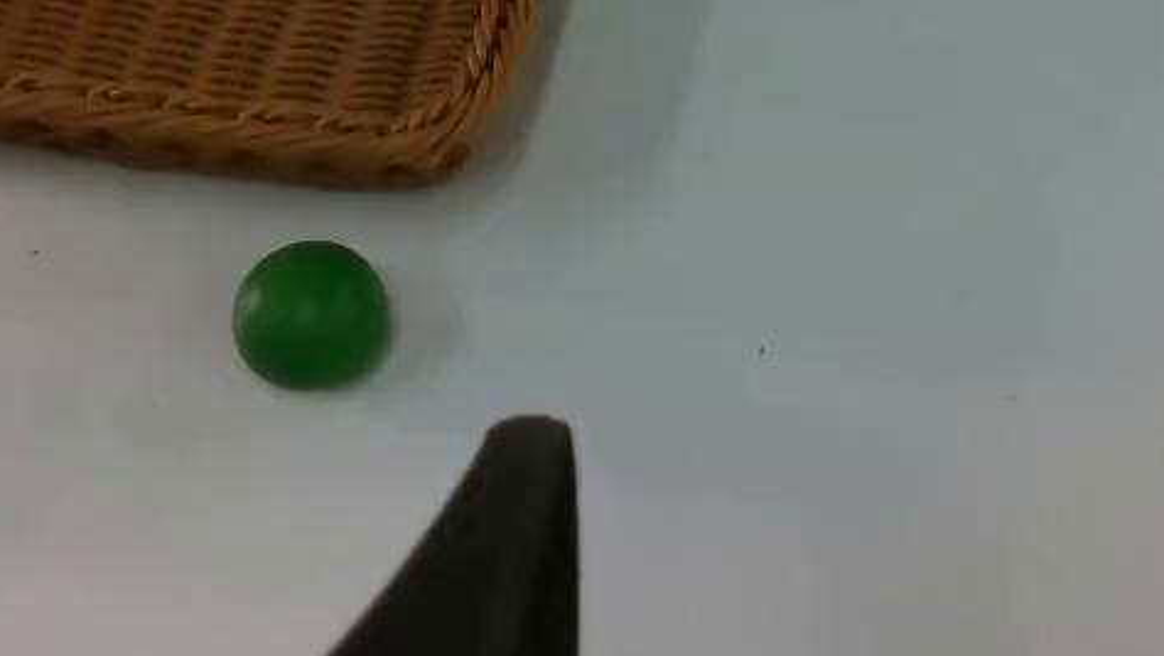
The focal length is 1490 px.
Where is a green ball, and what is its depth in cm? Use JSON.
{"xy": [313, 308], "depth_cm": 42.4}
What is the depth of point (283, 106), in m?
0.433
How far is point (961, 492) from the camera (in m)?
0.415
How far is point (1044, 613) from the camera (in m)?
0.393
